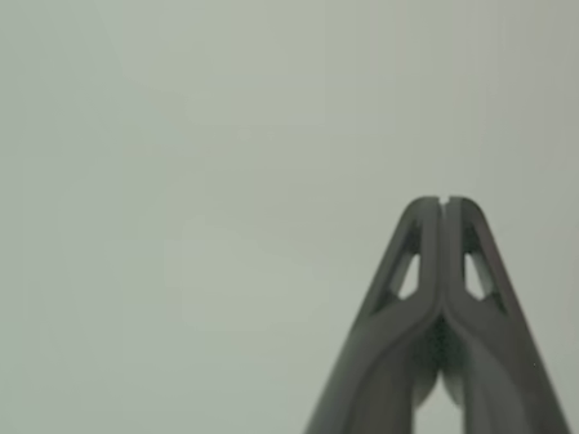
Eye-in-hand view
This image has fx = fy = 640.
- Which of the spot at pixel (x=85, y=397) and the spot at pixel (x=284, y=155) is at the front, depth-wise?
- The spot at pixel (x=284, y=155)
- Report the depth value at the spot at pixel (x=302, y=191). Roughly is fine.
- ~73 cm
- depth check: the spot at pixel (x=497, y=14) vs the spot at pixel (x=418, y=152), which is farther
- The spot at pixel (x=418, y=152)
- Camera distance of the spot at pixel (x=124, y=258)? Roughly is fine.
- ~82 cm
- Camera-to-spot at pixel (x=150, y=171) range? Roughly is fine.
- ~75 cm
